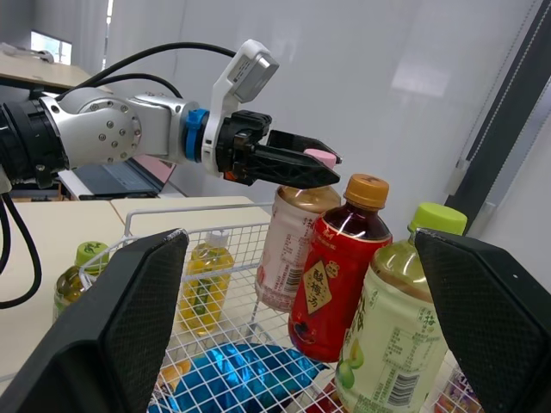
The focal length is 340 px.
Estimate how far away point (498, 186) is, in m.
0.636
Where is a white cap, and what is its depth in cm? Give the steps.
Position in the image: (219, 237)
Endpoints: (205, 238), (228, 238)
Size in pixels = 228 - 205 = 23 px
True size ≈ 3.1 cm
Depth = focal length · true size / size in pixels = 340 · 3.1 / 23 = 45.8 cm
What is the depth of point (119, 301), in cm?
6.2
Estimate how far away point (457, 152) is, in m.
0.686
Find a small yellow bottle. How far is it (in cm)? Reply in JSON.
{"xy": [203, 294], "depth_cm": 45.4}
